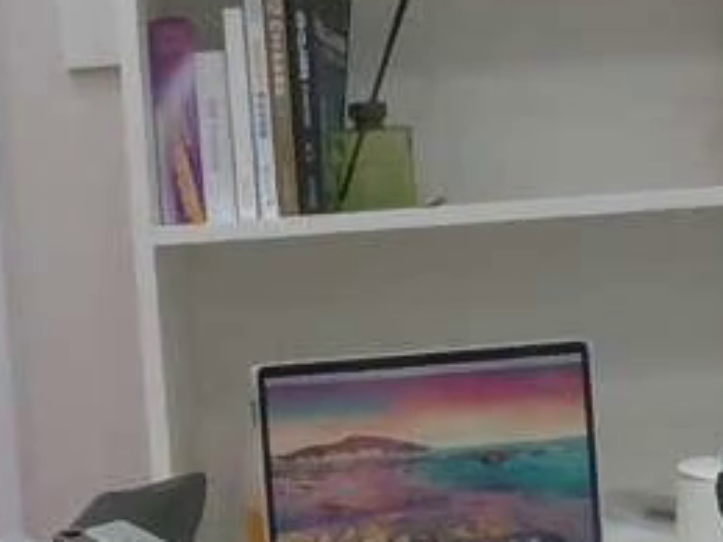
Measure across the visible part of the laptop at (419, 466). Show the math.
True span ~ 29.6 cm
Edges: (266, 478), (596, 453)
Apparent span = sqrt((596 - 266)**2 + (478 - 453)**2) = 331 px
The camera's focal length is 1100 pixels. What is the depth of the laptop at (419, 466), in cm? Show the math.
Distance from the camera = focal length * true span / apparent span = 1100 * 29.6 / 331 = 98.4 cm
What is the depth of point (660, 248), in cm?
129.3
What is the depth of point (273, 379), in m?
0.963
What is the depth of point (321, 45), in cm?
112.4
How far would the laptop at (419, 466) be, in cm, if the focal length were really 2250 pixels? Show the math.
Distance from the camera = focal length * true span / apparent span = 2250 * 29.6 / 331 = 201.2 cm
